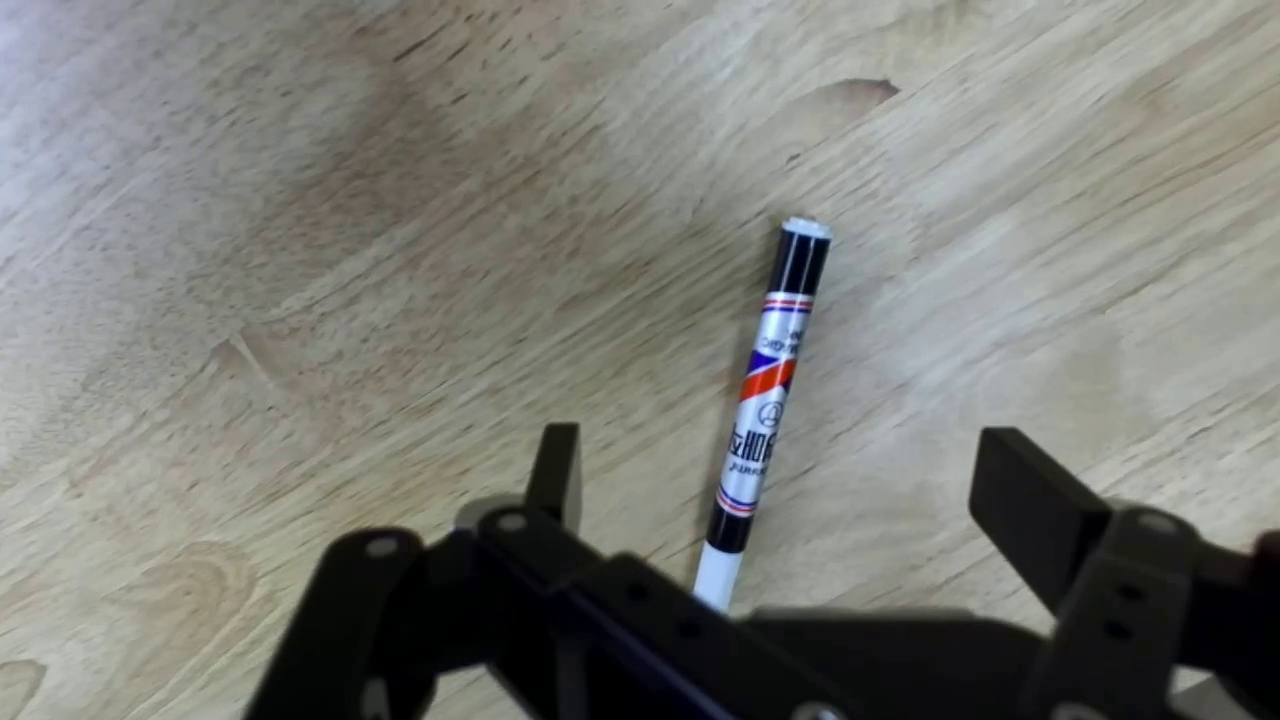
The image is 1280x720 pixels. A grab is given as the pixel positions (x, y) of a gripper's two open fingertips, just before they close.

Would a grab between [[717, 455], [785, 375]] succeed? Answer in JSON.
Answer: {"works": false, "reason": "too_narrow"}

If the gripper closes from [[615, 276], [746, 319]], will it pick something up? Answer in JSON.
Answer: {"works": false, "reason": "finger_hits_object"}

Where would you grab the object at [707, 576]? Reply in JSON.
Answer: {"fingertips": [[699, 407], [802, 425]]}

